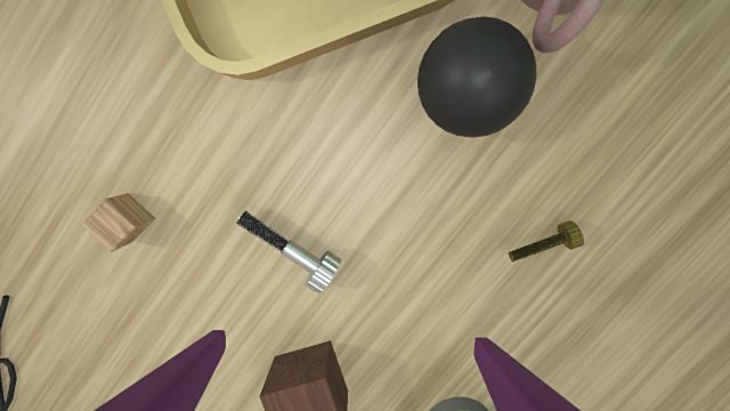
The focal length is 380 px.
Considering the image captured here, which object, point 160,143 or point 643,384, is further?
point 643,384

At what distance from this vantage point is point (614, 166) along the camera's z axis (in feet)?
0.877

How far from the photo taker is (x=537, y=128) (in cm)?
26.2

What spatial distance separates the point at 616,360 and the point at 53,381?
0.439 meters

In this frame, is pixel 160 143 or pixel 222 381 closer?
pixel 160 143

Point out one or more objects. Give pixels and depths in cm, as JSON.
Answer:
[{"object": "cube", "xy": [306, 381], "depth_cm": 24.8}, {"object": "bolt", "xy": [294, 252], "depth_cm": 25.6}, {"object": "ball", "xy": [477, 77], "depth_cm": 19.2}]

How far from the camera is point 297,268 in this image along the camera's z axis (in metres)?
0.279

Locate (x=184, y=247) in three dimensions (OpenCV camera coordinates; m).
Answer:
(-0.131, 0.030, 0.275)

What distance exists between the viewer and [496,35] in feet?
0.629

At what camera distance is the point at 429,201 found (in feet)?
0.887

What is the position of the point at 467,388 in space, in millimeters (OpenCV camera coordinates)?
(81, 145, 300)

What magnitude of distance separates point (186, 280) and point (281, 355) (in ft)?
0.297

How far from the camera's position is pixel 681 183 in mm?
270

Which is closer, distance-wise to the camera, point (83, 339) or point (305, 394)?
point (305, 394)

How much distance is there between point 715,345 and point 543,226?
0.566 feet

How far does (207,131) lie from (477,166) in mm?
188

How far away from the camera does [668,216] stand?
0.275 metres

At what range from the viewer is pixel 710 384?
30.2 centimetres
